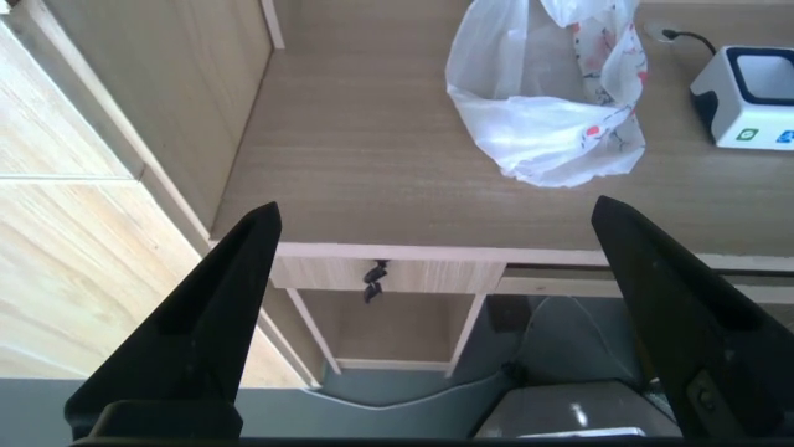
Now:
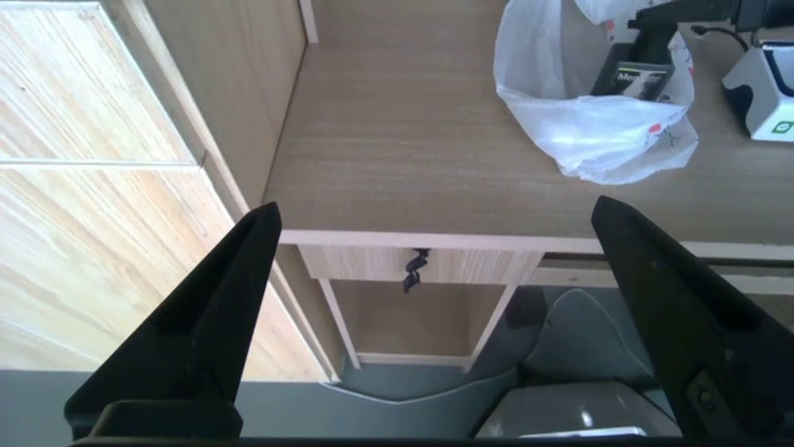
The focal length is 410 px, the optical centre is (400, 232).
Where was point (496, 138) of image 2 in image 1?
[459, 146]
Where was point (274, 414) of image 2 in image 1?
[254, 421]
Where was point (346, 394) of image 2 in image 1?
[328, 400]
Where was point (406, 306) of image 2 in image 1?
[386, 311]
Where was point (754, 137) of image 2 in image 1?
[719, 144]
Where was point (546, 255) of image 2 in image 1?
[509, 265]
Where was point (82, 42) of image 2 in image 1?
out of view
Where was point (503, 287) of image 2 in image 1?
[472, 296]
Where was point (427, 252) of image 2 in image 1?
[385, 263]
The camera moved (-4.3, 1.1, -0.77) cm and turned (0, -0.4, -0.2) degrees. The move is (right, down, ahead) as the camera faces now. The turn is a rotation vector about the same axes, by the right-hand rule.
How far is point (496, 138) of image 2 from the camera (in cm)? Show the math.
Same point in image 1: (459, 146)
Lens distortion: small
Corrected for the turn = (459, 146) rotated by (0, 0.4, 0.2) degrees = (462, 146)
Shift in x = 462 - 496 = -34 px
Pixels from centre = 462 - 400 = 62 px
Depth = (focal length · move right - pixels from centre · move ahead) / shift = (410 · (-4.3) - 62 · (-0.77)) / (-34) = (-1763 - (-47.74)) / (-34) = -1715.26 / (-34) = 50.4 cm
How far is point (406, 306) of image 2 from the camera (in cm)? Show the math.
Same point in image 1: (386, 311)
Lens distortion: small
Corrected for the turn = (386, 311) rotated by (0, 0.4, 0.2) degrees = (389, 311)
Shift in x = 389 - 406 = -17 px
Pixels from centre = 389 - 400 = -11 px
Depth = (focal length · move right - pixels from centre · move ahead) / shift = (410 · (-4.3) - (-11) · (-0.77)) / (-17) = (-1763 - 8.47) / (-17) = -1771.47 / (-17) = 104.2 cm
